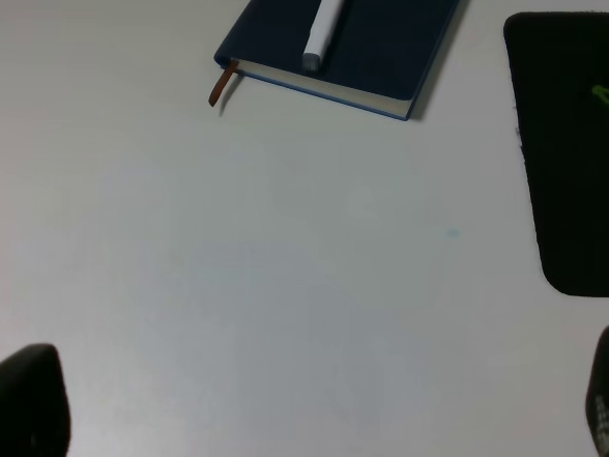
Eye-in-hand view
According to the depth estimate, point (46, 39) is 0.52 m from the camera.
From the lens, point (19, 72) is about 0.50 m away.
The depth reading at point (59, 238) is 0.41 m.
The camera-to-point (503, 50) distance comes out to 0.49 m.
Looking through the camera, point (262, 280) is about 0.39 m away.
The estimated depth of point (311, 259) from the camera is 0.40 m.
